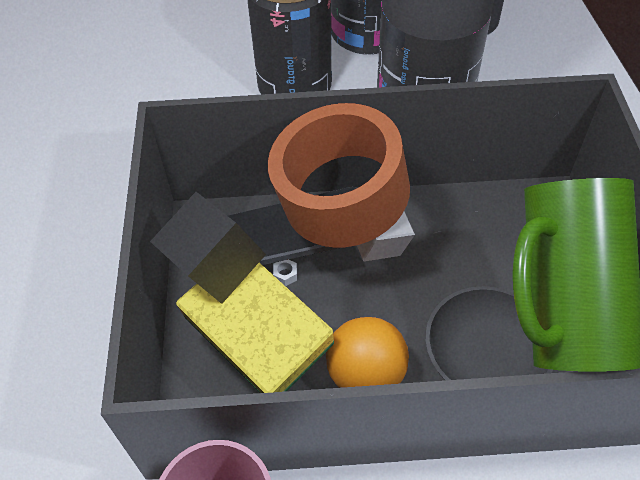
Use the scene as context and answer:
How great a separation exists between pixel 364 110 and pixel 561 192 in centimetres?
16.6

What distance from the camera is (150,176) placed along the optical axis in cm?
56.1

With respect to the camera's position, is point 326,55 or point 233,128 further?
point 326,55

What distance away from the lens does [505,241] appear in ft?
2.039

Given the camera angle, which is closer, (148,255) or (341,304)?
(148,255)

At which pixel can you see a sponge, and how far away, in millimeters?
[260,330], 493 millimeters

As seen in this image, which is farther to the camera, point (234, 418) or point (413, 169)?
point (413, 169)

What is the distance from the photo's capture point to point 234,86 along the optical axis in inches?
29.47

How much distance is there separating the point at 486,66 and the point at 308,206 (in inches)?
14.33

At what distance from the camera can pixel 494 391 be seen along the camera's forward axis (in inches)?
16.62

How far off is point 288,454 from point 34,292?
0.269 meters

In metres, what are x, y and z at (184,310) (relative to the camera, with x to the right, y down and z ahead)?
(-0.096, 0.050, 0.504)

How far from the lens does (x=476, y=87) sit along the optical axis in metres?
0.567

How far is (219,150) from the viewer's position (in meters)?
0.606

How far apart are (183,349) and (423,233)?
0.228 meters

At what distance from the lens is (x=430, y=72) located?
1.880 ft

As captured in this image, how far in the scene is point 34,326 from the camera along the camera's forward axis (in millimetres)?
585

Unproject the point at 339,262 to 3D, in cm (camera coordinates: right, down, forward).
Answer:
(1.7, 1.9, 61.2)
